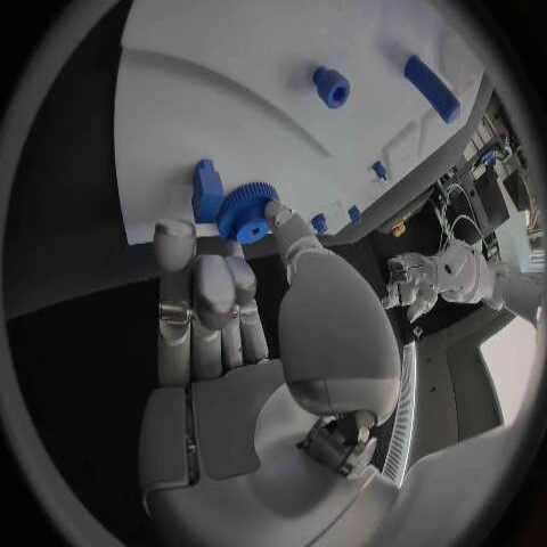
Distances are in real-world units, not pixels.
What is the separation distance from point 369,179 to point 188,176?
0.760ft

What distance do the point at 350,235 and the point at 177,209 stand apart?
530 mm

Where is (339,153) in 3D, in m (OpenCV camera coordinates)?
(0.063, -0.086, 0.115)

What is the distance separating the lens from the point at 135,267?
5.20 inches

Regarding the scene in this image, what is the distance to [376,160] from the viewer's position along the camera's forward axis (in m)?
0.14

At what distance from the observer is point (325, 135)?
0.09 metres

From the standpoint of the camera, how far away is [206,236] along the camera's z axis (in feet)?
0.49

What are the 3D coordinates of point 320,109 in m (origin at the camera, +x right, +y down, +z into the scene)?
(0.030, -0.076, 0.068)

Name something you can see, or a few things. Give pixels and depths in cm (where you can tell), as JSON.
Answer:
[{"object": "board", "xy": [228, 80]}, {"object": "gear", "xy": [243, 212], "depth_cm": 12.2}, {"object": "small blue block", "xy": [206, 188], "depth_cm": 7.0}]

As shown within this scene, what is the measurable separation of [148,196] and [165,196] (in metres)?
0.01

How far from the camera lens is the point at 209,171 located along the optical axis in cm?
7.6

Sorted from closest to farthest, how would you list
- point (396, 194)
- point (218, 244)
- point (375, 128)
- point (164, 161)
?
point (164, 161)
point (375, 128)
point (218, 244)
point (396, 194)

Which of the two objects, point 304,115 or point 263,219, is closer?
point 304,115

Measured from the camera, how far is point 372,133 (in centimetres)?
10.1

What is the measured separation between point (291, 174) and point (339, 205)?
0.423ft

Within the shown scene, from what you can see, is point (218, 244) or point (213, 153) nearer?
point (213, 153)

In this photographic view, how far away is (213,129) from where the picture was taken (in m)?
0.07

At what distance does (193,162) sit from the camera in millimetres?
76
